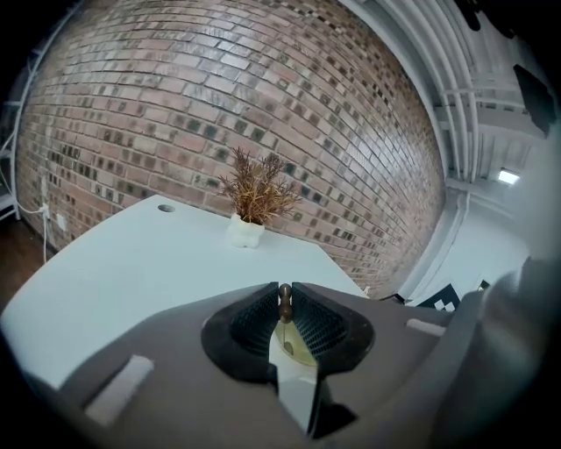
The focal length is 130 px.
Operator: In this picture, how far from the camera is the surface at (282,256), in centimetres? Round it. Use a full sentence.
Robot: The surface at (282,256) is at a depth of 43 cm.
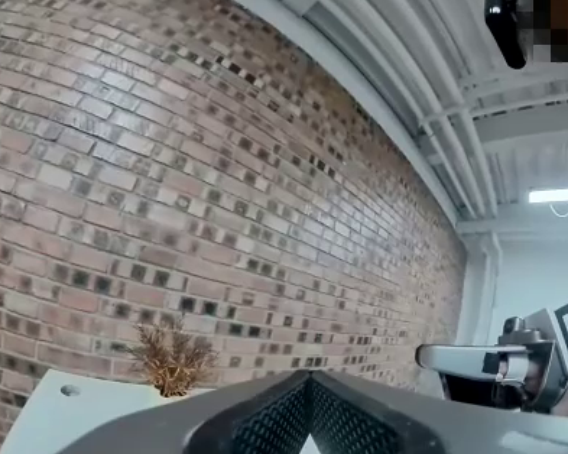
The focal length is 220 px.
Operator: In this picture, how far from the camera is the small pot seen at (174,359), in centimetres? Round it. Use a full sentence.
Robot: The small pot seen at (174,359) is at a depth of 41 cm.
